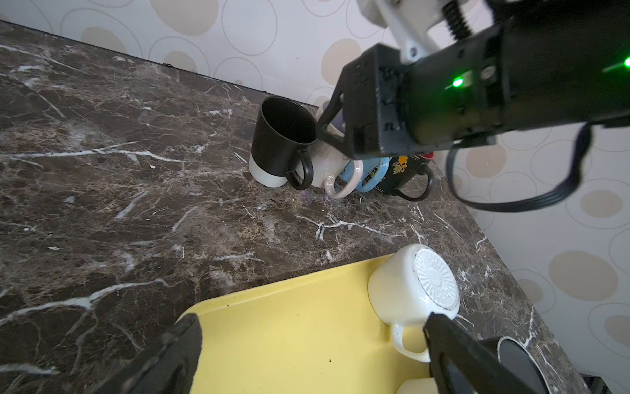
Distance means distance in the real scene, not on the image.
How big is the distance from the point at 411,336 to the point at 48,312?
39.9 centimetres

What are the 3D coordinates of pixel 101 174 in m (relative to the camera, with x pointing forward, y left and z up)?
(0.261, 0.245, 0.024)

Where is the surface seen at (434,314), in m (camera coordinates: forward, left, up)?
(0.090, -0.048, -0.044)

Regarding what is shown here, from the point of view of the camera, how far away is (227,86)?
0.457 meters

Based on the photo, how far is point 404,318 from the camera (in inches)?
11.17

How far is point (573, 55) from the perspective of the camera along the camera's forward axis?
94mm

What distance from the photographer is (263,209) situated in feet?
1.104

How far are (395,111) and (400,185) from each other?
0.357 metres

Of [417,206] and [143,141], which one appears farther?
[417,206]

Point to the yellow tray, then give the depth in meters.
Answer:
[274, 346], 0.242 meters

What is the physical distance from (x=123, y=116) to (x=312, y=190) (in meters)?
0.290

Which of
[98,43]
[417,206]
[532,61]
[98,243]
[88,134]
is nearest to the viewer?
[532,61]

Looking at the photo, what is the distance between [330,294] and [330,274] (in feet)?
0.084

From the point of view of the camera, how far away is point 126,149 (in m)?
0.290

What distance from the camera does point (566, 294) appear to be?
0.543m

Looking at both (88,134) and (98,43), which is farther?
(98,43)

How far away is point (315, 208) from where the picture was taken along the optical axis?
385 millimetres

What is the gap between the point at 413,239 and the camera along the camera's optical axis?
0.463 m
